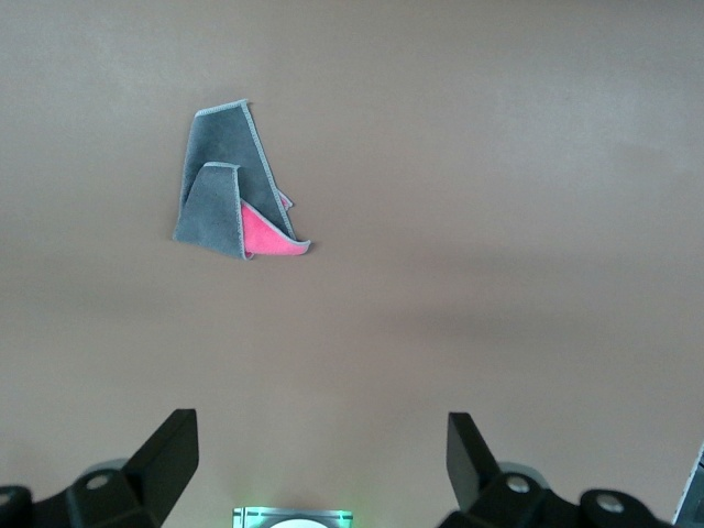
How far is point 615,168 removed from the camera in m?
0.567

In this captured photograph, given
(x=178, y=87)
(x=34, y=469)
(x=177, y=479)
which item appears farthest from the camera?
(x=34, y=469)

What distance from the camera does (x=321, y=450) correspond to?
66.6cm

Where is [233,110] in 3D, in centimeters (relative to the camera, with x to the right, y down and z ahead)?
(-14.9, -19.1, 52.2)

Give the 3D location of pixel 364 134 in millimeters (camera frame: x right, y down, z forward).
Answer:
(12, -167, 542)

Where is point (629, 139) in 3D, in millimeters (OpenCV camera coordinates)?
(363, -167, 557)

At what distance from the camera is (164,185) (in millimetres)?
547

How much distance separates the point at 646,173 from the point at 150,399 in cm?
77.2

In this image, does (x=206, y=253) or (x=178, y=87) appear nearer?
(x=178, y=87)

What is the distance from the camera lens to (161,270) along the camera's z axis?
22.72 inches

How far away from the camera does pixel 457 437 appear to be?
0.133 m

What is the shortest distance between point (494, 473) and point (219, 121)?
516mm

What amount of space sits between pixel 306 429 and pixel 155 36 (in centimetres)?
56.9

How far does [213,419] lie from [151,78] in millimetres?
479

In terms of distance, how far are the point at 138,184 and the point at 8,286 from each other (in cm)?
23.3

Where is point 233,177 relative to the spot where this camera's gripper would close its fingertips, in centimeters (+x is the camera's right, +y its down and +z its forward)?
(-13.7, -16.7, 35.4)

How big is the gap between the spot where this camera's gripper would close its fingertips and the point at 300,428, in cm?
52.9

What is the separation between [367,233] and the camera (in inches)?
22.72

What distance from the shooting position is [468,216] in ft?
1.890

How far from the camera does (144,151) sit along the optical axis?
534mm

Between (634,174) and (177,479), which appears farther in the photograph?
(634,174)

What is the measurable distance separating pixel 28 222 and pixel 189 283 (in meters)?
0.217

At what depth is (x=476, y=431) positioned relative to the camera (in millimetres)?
131

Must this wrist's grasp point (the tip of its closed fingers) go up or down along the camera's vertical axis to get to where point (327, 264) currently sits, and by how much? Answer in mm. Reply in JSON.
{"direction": "up", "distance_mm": 61}

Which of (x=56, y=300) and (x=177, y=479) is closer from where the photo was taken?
(x=177, y=479)

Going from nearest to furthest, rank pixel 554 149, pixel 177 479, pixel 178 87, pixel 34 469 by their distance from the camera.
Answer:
pixel 177 479 → pixel 178 87 → pixel 554 149 → pixel 34 469

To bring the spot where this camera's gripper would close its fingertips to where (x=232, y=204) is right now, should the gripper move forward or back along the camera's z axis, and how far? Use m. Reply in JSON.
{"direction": "forward", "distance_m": 0.365}
